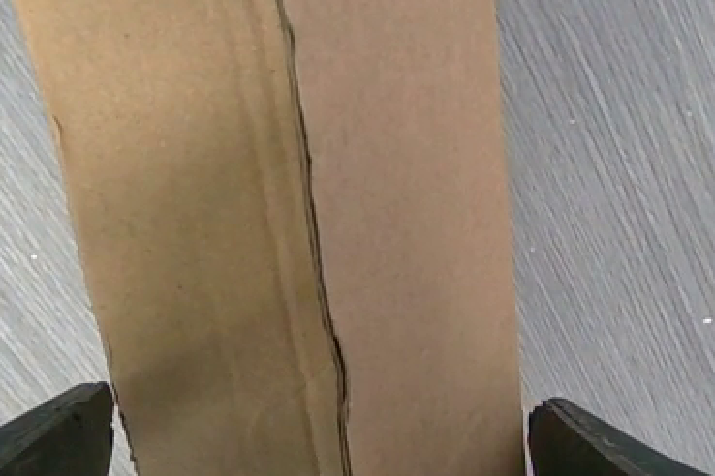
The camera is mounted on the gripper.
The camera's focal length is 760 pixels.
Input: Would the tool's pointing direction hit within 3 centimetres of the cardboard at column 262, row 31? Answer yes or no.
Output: No
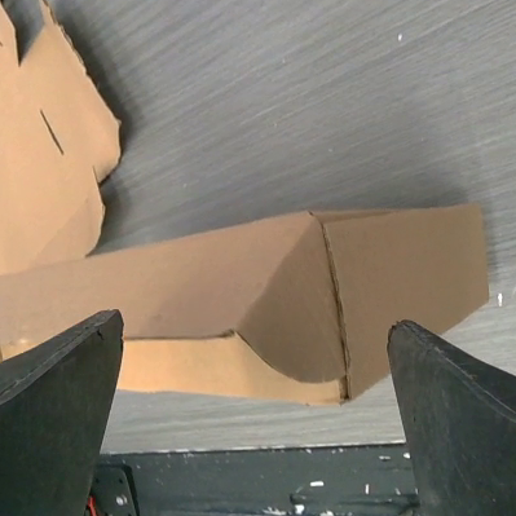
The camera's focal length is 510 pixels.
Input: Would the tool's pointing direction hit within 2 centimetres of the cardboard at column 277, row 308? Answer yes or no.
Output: Yes
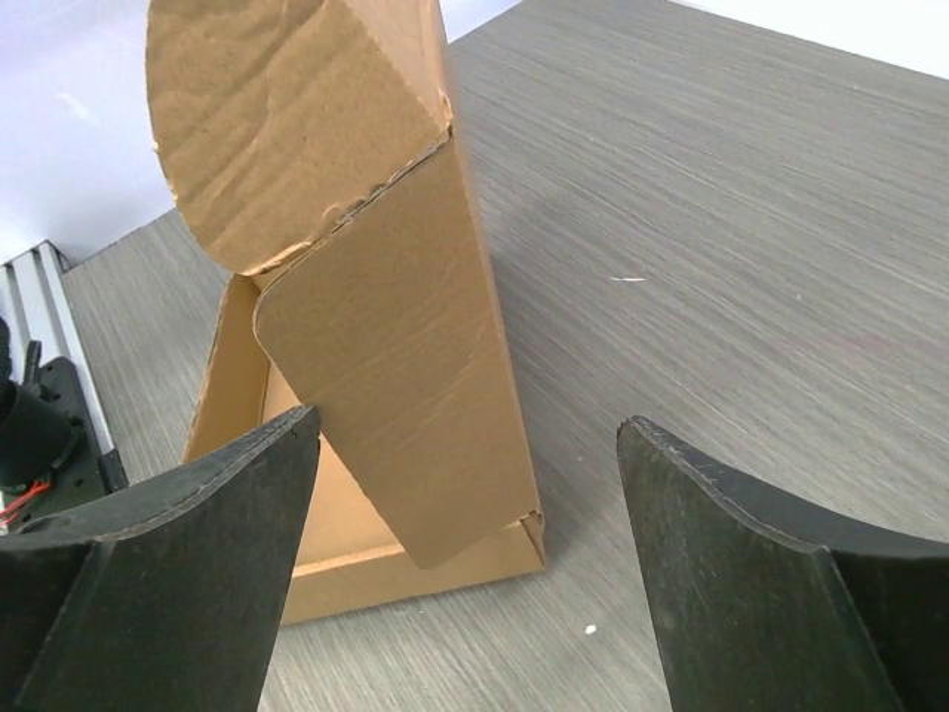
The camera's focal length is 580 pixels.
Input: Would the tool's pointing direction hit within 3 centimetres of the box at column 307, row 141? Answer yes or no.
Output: No
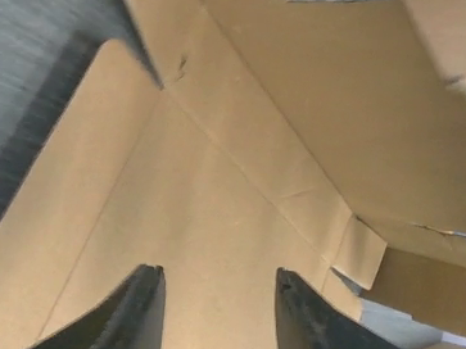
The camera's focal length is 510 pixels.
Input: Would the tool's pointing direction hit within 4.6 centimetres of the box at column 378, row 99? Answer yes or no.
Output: No
